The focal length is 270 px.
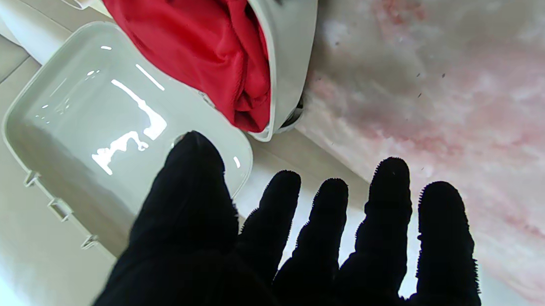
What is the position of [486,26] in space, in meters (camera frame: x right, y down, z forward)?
(0.100, -0.059, 0.124)

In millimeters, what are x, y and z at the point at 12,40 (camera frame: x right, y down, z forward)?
(-483, -209, 500)

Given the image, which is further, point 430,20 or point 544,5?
point 430,20

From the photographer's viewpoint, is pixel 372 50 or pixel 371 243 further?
pixel 372 50

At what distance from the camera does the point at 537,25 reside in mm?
110

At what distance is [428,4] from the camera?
134 millimetres

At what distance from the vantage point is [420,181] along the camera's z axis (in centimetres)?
24.4

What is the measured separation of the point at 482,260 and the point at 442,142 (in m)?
0.16

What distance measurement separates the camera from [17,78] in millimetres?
459

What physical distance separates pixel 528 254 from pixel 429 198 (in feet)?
0.61

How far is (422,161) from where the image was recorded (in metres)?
0.22

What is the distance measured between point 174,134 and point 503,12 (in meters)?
0.34

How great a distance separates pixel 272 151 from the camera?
349 mm

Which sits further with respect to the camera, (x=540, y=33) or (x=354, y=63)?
(x=354, y=63)

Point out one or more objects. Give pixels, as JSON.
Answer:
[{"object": "case wall", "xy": [287, 65]}, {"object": "shirt", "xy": [192, 35]}]

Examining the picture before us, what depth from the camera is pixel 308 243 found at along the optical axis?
4.55 inches

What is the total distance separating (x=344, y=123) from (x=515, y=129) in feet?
0.43

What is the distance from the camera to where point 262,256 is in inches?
4.16
